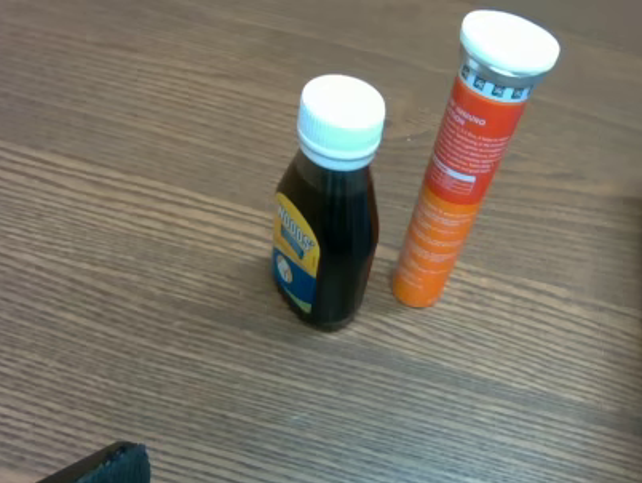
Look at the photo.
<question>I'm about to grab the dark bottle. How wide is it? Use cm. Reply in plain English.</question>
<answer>Roughly 4.0 cm.</answer>
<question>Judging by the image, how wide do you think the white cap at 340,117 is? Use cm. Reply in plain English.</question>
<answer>Looks like 2.8 cm.</answer>
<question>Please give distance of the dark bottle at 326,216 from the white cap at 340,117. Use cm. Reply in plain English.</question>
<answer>Straight line: 4.0 cm.</answer>
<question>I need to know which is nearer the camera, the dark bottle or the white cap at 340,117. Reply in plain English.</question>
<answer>Closer: the white cap</answer>
